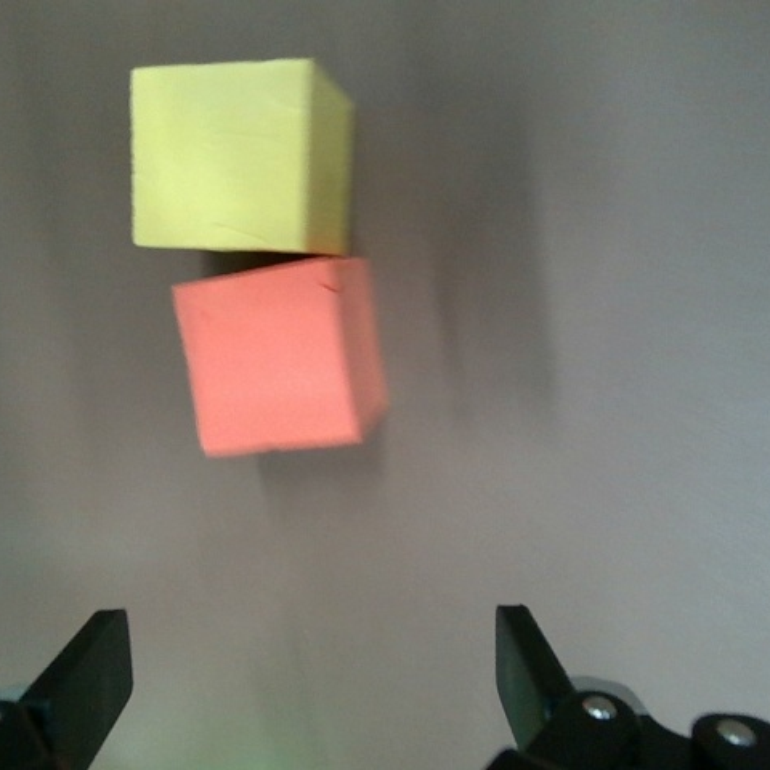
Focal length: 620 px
(1) What's the approach distance from the fingertips to the orange cube seen at [281, 345]?
A: 2.7 cm B: 5.7 cm
Solution: B: 5.7 cm
(2) Do the fingers need to come up or go down in the wrist cam's view to aim at the orange cube seen at [281, 345]?
A: up B: down
Solution: A: up
(3) I'm aiming for the orange cube seen at [281, 345]: left or right from here?
A: left B: right
Solution: A: left
(4) How would the gripper need to translate, in its own coordinates, for its tips to touch the yellow cube seen at [239, 143]?
A: left 2.7 cm, up 13.5 cm, forward 5.7 cm B: left 2.7 cm, down 13.5 cm, forward 5.7 cm C: right 2.7 cm, down 13.5 cm, forward 5.7 cm D: right 2.7 cm, up 13.5 cm, forward 5.7 cm
Solution: A: left 2.7 cm, up 13.5 cm, forward 5.7 cm
